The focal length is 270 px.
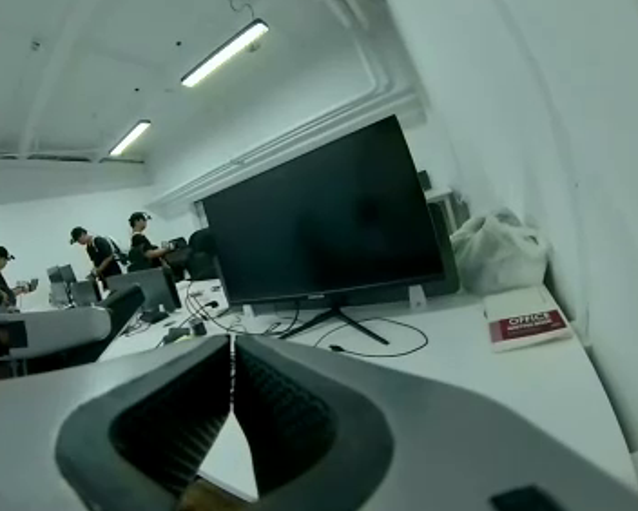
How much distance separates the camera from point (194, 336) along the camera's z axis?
2.966 feet

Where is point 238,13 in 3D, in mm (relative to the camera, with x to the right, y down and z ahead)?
(-721, -2597, 2151)

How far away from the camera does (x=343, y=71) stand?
9.322ft

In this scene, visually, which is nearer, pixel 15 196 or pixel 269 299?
pixel 269 299

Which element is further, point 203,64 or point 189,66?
point 189,66

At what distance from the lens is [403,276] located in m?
0.623

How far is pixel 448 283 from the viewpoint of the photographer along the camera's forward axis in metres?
0.692

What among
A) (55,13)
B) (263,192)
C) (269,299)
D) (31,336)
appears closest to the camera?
(31,336)

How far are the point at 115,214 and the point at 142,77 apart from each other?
8.768ft

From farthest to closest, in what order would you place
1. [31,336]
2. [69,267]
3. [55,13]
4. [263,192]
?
[69,267]
[55,13]
[263,192]
[31,336]

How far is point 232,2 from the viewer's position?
197.2cm

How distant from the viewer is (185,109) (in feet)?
11.764

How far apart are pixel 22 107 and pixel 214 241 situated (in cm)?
387.7

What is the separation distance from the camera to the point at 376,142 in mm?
569

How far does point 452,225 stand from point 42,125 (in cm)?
554.3

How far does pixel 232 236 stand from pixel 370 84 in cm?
291.2

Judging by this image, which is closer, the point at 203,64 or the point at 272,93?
the point at 203,64

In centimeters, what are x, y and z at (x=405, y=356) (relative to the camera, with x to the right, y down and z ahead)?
(17.3, 19.9, 56.2)

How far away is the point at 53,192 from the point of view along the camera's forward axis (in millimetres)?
3082

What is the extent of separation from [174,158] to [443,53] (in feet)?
14.453

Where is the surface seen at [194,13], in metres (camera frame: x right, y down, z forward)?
(-1.137, -2.468, 1.909)

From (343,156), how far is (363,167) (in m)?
0.051

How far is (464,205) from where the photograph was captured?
2.753 meters
